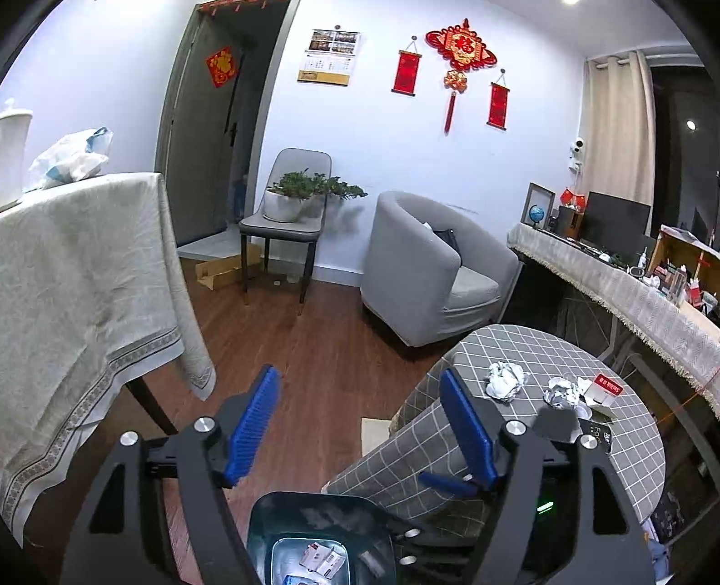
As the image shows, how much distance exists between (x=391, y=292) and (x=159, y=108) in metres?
2.048

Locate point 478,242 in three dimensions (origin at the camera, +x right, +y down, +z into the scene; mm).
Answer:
(665, -283, 1459)

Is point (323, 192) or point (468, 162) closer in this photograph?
point (323, 192)

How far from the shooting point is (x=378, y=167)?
155.9 centimetres

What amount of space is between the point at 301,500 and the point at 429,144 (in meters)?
1.760

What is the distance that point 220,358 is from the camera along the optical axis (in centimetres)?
98.9

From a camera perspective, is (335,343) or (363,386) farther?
(335,343)

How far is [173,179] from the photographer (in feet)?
5.612

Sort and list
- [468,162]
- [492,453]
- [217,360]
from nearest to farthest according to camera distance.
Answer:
[492,453], [217,360], [468,162]

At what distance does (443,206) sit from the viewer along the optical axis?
5.137 ft

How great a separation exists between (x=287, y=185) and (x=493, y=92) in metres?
1.445

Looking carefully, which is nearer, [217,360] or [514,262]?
[217,360]

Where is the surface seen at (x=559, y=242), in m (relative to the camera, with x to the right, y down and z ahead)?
(1.094, -0.279, 1.229)

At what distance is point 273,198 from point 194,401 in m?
0.985

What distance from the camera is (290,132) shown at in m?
1.462

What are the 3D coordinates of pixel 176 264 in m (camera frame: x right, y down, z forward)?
(-0.292, -0.046, 0.374)

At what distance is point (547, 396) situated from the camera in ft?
1.069

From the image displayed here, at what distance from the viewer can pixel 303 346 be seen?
118.4cm

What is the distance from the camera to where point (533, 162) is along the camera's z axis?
4.896ft

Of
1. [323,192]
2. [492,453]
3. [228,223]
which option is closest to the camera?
[492,453]

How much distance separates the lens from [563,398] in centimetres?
29.1

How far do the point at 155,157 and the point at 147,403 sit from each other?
1.911 meters

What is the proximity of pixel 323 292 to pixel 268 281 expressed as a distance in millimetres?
358
